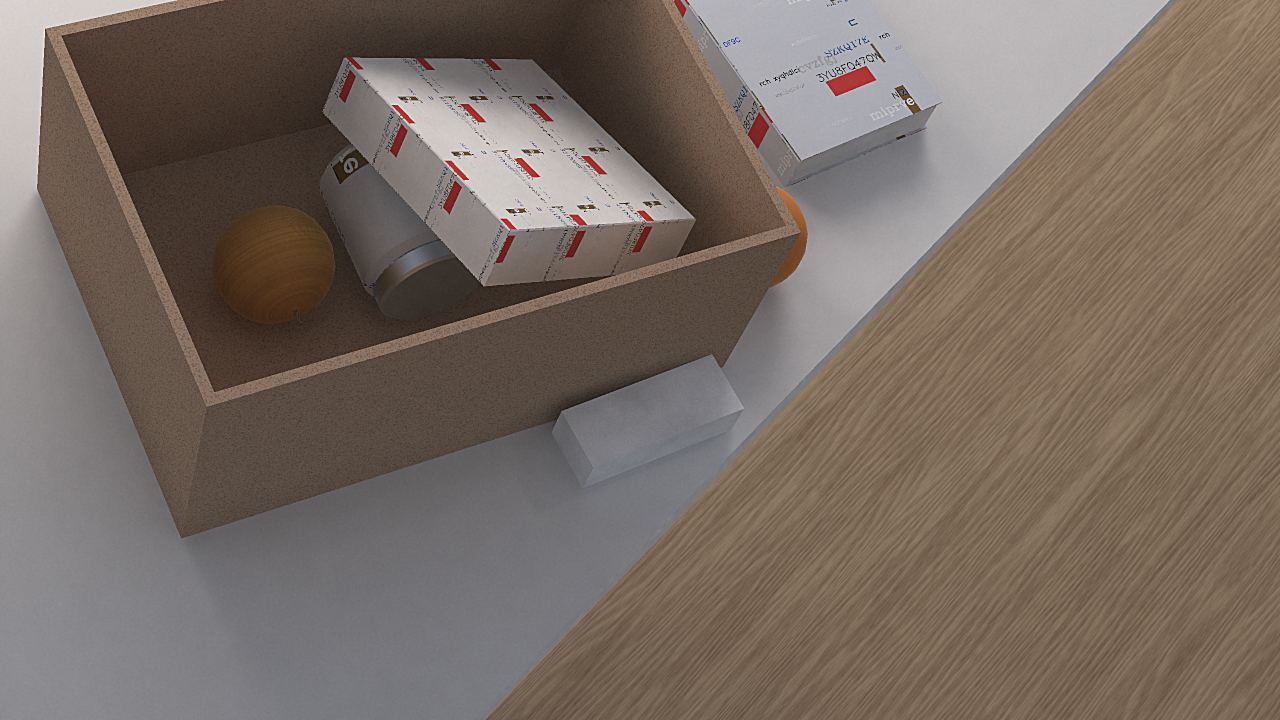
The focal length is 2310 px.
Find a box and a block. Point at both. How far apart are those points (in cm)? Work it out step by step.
Box: at (506, 168), depth ~ 139.4 cm
Block: at (647, 420), depth ~ 147.3 cm
Offset across the image ~ 17.6 cm
Depth offset = 147.3 - 139.4 = 7.9 cm
Straight-line distance = sqrt(offset across the image**2 + depth offset**2) = sqrt(17.6**2 + 7.9**2) = 19.3 cm
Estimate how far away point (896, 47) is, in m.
1.673
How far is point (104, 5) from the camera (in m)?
1.559
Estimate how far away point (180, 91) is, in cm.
144.0
